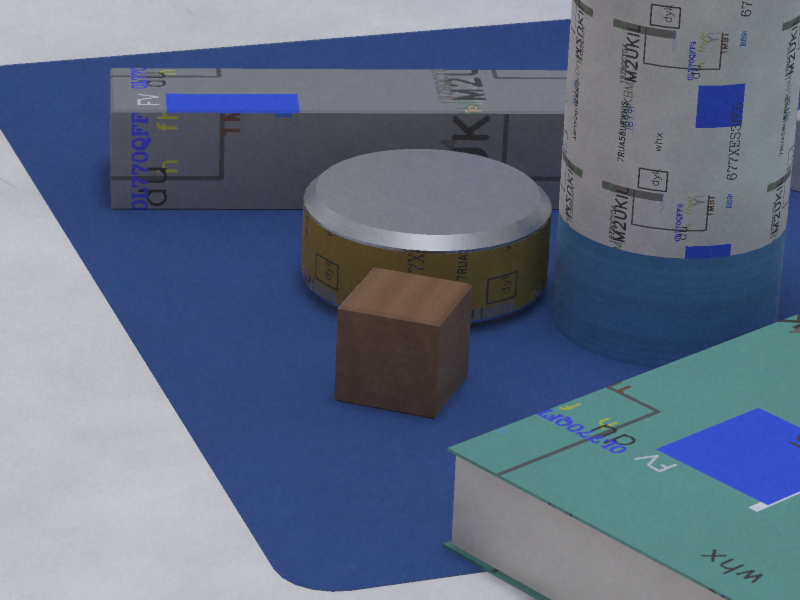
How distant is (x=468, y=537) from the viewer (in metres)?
0.913

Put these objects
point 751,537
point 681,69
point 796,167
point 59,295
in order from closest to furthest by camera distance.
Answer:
point 751,537 → point 681,69 → point 59,295 → point 796,167

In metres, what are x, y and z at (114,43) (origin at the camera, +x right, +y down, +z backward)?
(-0.118, -0.106, -1.302)

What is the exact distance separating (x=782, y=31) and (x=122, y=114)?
25.4cm

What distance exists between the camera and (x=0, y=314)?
105.6 cm

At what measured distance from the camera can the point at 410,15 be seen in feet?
4.424

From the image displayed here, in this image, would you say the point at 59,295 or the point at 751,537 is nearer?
the point at 751,537

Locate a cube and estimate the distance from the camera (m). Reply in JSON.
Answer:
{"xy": [403, 342], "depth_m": 0.987}

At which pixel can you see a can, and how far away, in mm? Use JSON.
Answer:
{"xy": [429, 227], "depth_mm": 1047}

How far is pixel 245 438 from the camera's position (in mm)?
978

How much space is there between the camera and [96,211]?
1138 millimetres

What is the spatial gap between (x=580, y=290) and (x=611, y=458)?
5.72 inches

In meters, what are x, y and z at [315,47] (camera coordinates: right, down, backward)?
(-0.035, -0.105, -1.306)

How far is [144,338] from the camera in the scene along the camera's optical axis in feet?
3.419

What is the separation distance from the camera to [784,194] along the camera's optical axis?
1.033 meters

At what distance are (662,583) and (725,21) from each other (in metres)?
0.213

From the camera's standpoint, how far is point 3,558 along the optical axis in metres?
0.905

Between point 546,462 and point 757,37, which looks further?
point 757,37

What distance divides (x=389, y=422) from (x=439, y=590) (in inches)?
4.16
